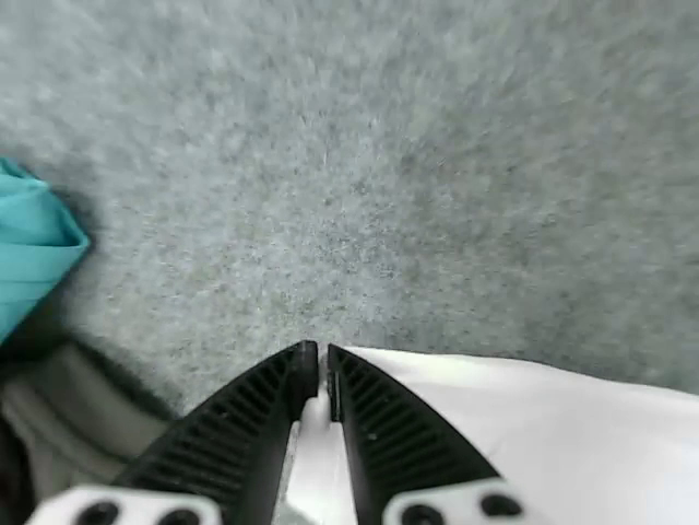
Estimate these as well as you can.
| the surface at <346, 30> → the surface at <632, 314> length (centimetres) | 14 |
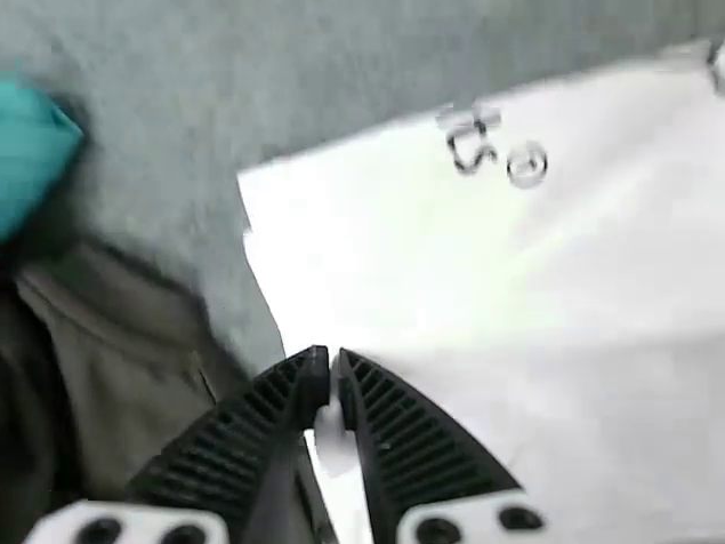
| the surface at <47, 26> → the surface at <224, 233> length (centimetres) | 9 |
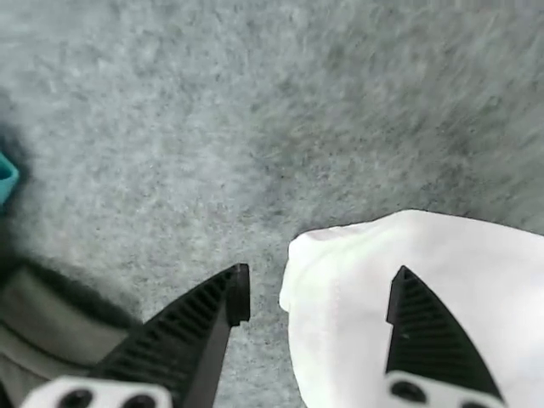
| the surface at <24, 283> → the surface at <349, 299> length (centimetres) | 12 |
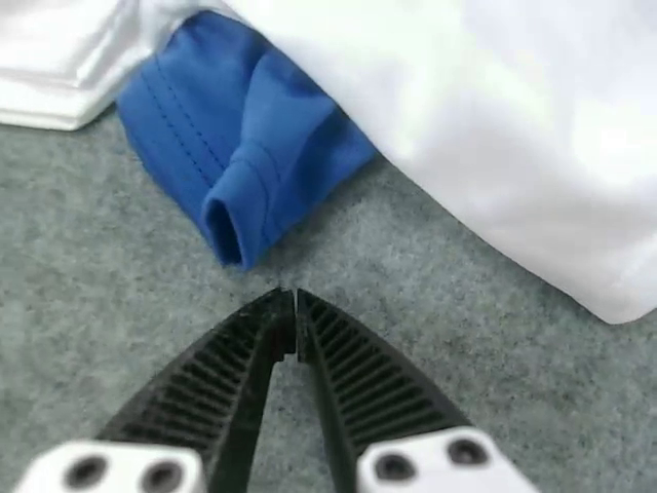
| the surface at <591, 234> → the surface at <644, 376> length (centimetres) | 6 |
